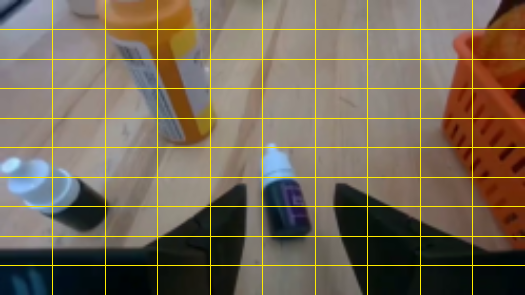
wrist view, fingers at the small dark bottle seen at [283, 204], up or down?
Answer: down
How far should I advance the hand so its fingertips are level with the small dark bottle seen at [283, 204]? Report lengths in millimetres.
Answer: 8 mm
